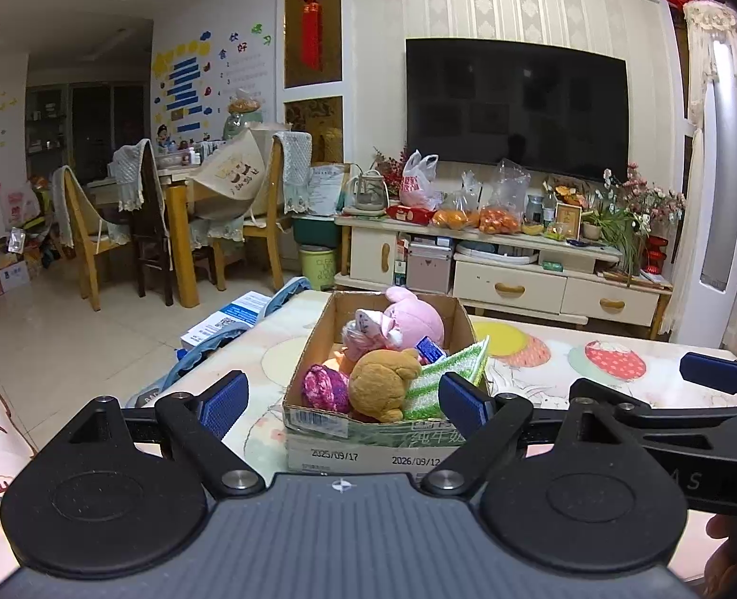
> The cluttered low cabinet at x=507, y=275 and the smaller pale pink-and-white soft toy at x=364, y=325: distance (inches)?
48.0in.
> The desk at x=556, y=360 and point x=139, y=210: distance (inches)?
71.6in.
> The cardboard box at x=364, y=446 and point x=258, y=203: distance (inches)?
60.1in.
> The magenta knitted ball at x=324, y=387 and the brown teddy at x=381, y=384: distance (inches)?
2.6in.
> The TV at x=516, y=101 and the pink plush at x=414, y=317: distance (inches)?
57.5in.
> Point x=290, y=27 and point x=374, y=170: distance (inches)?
42.1in.
